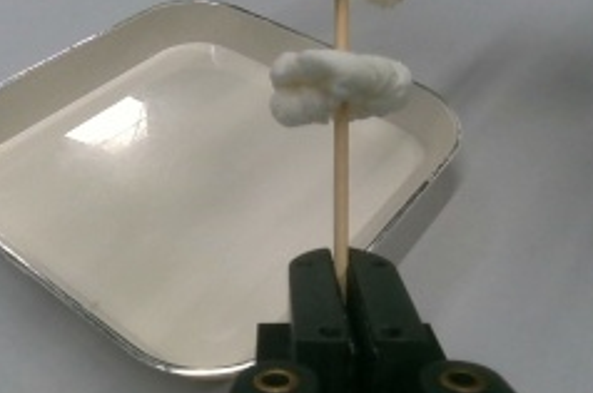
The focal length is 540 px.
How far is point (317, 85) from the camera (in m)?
0.111
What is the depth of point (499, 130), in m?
0.227
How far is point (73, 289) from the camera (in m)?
0.165
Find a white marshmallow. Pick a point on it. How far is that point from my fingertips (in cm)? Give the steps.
Where the fingertips would meet: at (328, 299), depth ≈ 11.4 cm
White marshmallow: at (322, 78), depth ≈ 10.8 cm
Forward = object depth - fingertip depth = 10.8 - 11.4 = -0.6 cm
Right of the fingertips ≈ -0.1 cm
Down from the fingertips ≈ -4.4 cm
Straight-line distance = √(forward² + right² + down²) = √((-0.6)² + (-0.1)² + (-4.4)²) = 4.4 cm
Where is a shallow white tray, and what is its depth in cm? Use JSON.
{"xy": [118, 162], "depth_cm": 20.2}
